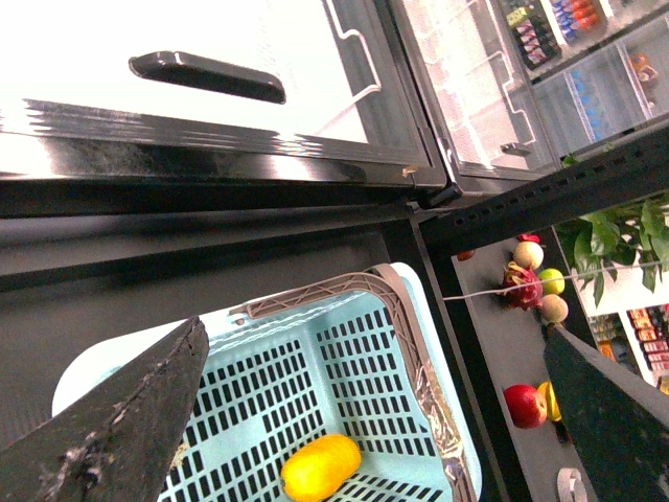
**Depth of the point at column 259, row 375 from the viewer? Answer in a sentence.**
Measured from the camera, the point at column 259, row 375 is 0.547 m away.

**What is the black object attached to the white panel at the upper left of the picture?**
a handle

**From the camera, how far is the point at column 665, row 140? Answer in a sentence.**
The image puts the point at column 665, row 140 at a depth of 0.528 m.

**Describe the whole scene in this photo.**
The view is tilted and looks like a shop or a mock-up of one, with a pale green plastic basket on a dark surface and a yellow-orange fruit inside it. More fruit lies on the dark surface to the right, near some green leaves and shelves of colourful goods. White panels with handles fill the upper part, and dark gripper parts show at the lower left and right edges.

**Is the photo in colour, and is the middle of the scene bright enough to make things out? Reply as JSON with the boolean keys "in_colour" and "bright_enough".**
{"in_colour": true, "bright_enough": true}

